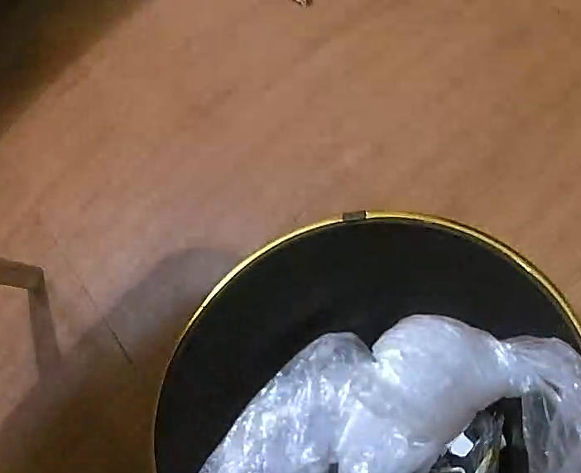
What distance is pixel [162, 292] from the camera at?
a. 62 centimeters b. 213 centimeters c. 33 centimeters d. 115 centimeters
a
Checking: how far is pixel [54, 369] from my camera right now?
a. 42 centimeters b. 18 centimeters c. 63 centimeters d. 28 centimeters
c
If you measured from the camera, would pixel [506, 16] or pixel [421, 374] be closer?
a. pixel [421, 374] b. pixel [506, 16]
a
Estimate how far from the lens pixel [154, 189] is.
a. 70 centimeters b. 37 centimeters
a
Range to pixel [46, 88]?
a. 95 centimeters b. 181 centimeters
a
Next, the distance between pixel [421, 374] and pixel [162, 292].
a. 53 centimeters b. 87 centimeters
a
